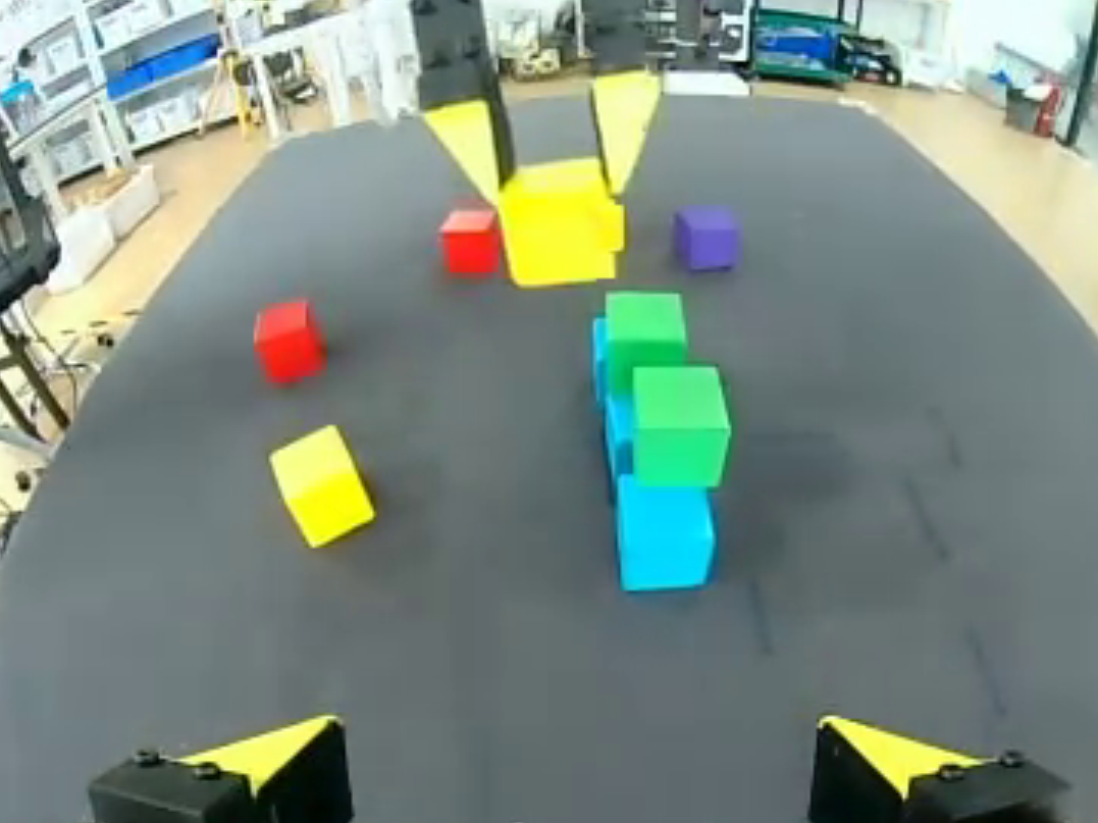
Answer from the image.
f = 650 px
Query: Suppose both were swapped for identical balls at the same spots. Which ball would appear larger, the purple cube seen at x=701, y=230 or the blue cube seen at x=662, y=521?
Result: The blue cube.
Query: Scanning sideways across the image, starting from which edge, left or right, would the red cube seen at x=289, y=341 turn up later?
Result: Right.
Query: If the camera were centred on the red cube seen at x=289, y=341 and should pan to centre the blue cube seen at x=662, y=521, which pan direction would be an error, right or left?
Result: Left.
